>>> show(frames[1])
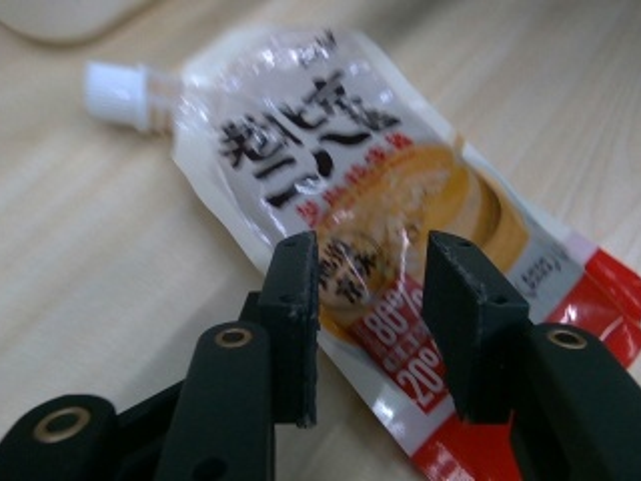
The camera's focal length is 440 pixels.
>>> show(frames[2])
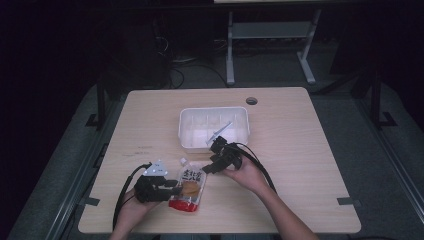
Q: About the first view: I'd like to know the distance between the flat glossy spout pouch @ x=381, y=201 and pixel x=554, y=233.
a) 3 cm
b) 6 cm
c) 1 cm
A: b)
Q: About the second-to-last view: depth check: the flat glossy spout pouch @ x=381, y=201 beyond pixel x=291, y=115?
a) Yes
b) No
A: b)
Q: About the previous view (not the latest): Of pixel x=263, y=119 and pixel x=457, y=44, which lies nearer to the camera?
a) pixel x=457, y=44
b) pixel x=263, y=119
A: b)
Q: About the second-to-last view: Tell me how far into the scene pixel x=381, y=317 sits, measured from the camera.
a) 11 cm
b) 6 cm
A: a)
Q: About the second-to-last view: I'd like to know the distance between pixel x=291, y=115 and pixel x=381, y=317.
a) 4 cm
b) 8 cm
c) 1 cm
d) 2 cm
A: b)
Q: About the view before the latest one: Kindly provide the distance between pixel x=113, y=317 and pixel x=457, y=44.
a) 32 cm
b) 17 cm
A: b)
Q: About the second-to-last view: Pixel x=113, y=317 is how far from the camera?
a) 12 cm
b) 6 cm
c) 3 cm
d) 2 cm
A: a)
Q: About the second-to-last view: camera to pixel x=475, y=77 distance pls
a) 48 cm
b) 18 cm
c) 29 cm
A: b)
